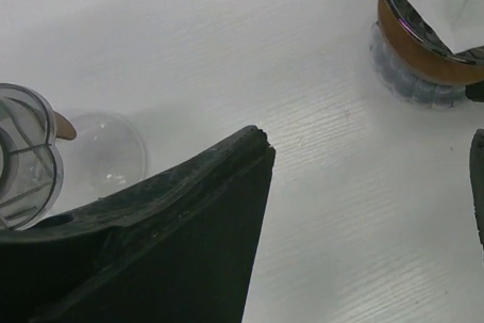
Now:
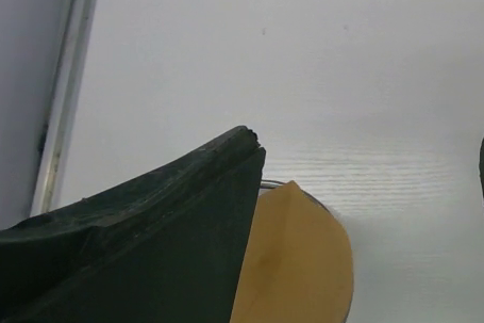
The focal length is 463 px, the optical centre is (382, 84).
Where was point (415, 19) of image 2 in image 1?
out of view
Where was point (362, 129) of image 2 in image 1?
[118, 13]
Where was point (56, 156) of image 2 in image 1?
out of view
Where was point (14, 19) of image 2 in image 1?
out of view
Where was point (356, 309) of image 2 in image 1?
hidden
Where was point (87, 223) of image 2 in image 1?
on the gripper
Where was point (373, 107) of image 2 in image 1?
out of view
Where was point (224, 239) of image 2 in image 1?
on the gripper
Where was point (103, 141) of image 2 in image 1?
out of view
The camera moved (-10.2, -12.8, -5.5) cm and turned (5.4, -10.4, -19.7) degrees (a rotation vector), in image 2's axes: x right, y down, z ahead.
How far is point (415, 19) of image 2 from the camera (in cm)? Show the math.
Same point in image 1: out of view, so can't triangulate
Estimated depth ≈ 51.7 cm
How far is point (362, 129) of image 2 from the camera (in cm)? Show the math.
Same point in image 1: (118, 13)
Lens distortion: small
Without the rotation = (118, 13) rotated by (-5.4, 10.4, 19.7) degrees = (250, -3)
Parallax in y = -3 - 129 = -132 px
Pixels from centre = -3 - 84 = -87 px
Depth = (focal length * move down - pixels from centre * move ahead) / parallax = (463 * (-12.8) - (-87) * (-5.5)) / (-132) = (-5926.4 - 478.5) / (-132) = -6404.9 / (-132) = 48.5 cm
